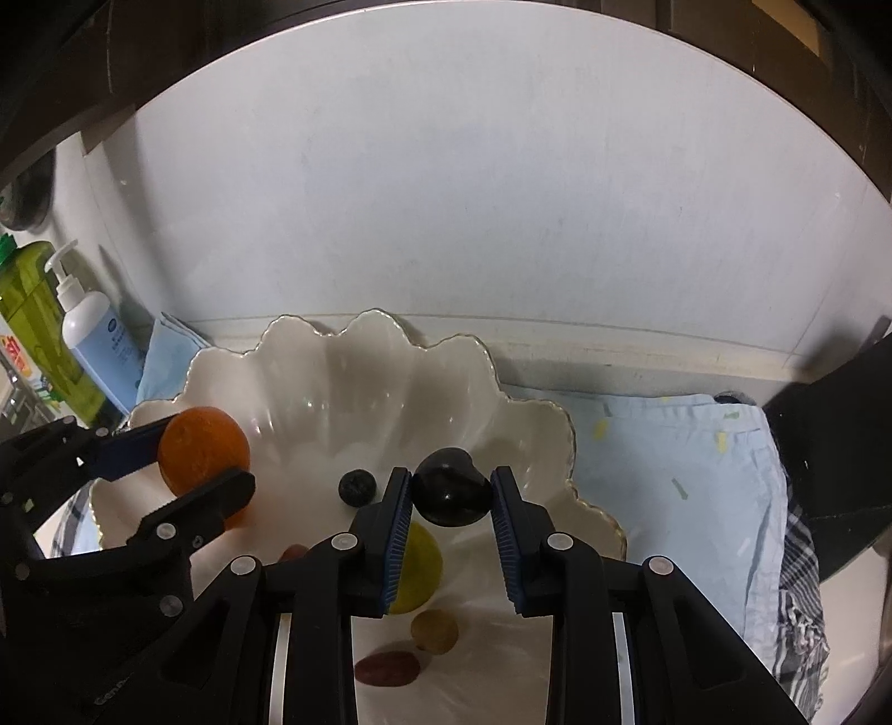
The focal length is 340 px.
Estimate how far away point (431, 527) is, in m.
0.174
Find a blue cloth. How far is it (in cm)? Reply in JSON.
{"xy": [669, 446], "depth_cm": 19.6}
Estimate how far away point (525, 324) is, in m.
0.215
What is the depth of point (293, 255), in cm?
18.6
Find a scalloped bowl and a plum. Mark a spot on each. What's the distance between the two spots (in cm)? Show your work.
Scalloped bowl: pixel (335, 385), depth ≈ 21.0 cm
Plum: pixel (450, 486), depth ≈ 11.0 cm
Gap in the image plane ≈ 8.0 cm
Depth gap = 21.0 - 11.0 = 10.0 cm
Distance = √(gap in the image plane² + depth gap²) = √(8.0² + 10.0²) = 12.8 cm
